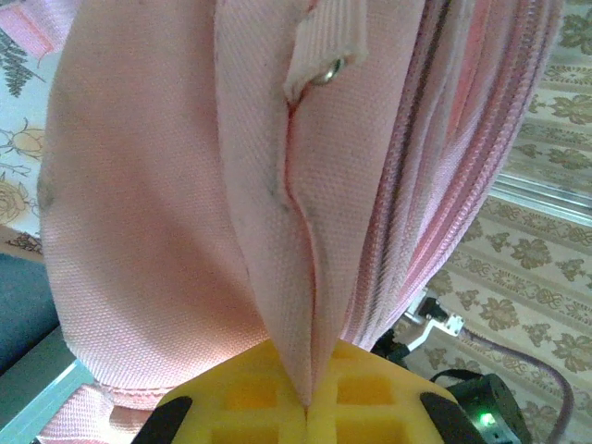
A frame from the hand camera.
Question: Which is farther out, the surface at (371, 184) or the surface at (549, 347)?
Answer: The surface at (549, 347).

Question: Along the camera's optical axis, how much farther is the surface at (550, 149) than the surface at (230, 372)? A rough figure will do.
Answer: 54cm.

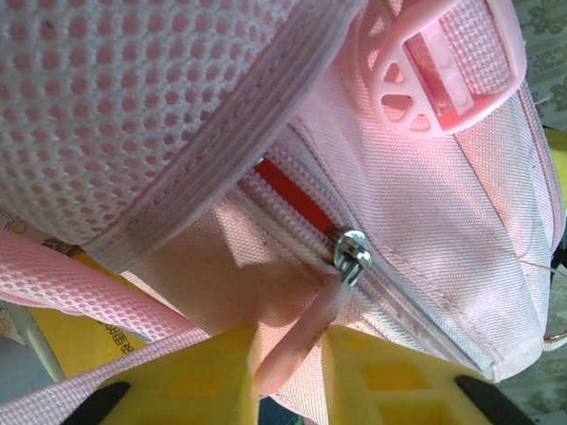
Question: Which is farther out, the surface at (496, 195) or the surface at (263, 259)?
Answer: The surface at (496, 195).

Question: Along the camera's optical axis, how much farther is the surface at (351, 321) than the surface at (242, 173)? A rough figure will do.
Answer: 3cm.

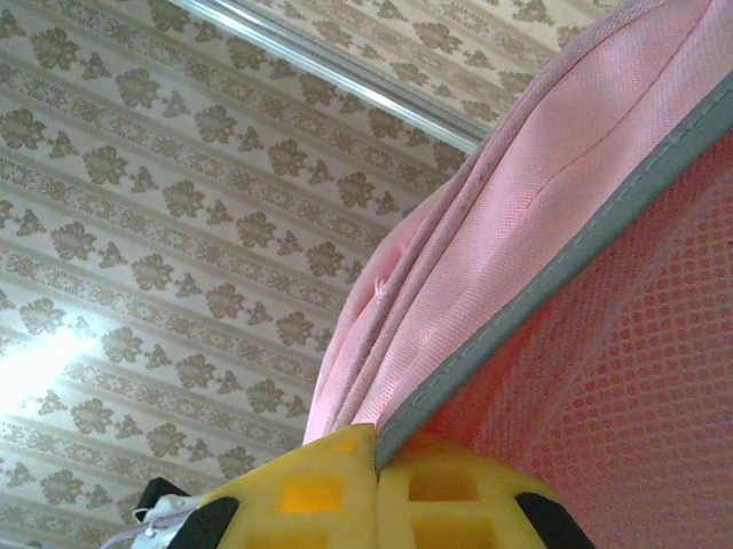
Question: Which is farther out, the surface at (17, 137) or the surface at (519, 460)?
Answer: The surface at (17, 137).

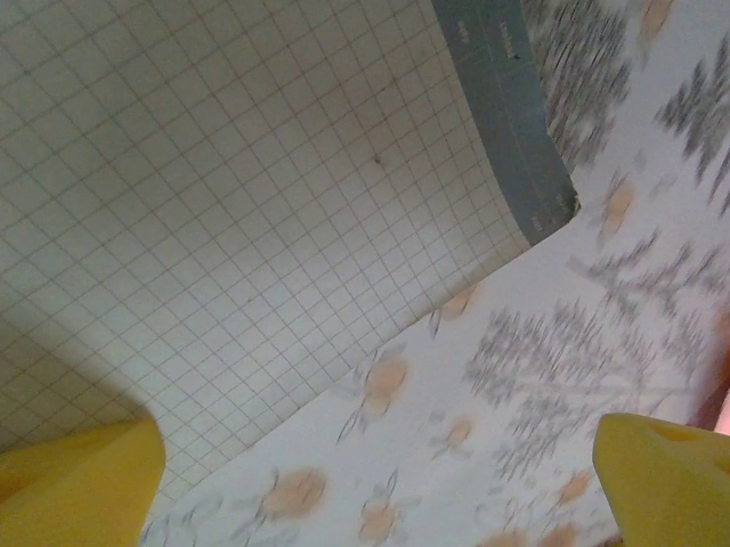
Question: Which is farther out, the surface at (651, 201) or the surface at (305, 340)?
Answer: The surface at (651, 201).

